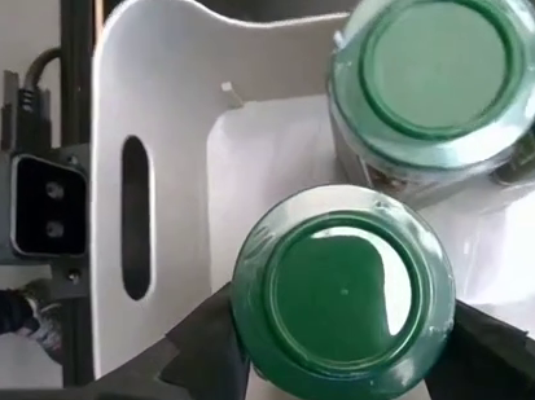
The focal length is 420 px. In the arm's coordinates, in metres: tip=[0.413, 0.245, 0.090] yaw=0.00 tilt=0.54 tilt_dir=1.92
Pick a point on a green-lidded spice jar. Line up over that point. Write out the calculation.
Green-lidded spice jar: at (342, 295)
Where the gripper would land: (334, 301)
Error right in the picture ≈ 0.005 m
Error up in the picture ≈ 0.001 m
Picture right, in the arm's axes = (cos(yaw), sin(yaw)) = (cos(0.00), sin(0.00)) = (1.000, 0.000)
Picture up, in the arm's axes = (-sin(yaw), cos(yaw)) = (0.000, 1.000)
Move = error right × picture right + error up × picture up = 0.005 × (1.000, 0.000) + 0.001 × (0.000, 1.000) = (0.005, 0.001) m
Goal = tip + move = (0.413, 0.245) + (0.005, 0.001) = (0.418, 0.246) m
Length of the move = √(0.005² + 0.001²) = 0.005 m
Lined up before the move (within 0.02 m)? 0.005 < 0.02, so yes
